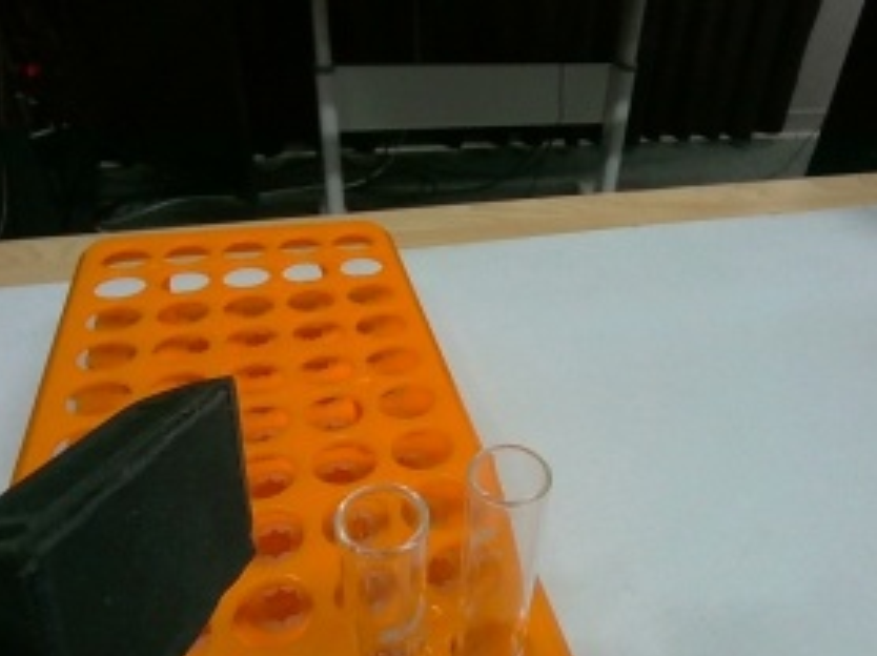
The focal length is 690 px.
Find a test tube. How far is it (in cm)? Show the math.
Pixel: (509, 471)
Edges: (461, 563), (533, 568)
Size in pixels = sqrt((533 - 461)**2 + (568 - 563)**2) = 72 px
Real size ~ 1.4 cm
Distance = focal length * real size / size in pixels = 690 * 1.4 / 72 = 13.4 cm
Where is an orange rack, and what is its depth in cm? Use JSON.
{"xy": [279, 307], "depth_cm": 25.4}
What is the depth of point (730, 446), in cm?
28.7
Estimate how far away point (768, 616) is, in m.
0.222
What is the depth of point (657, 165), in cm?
230.3
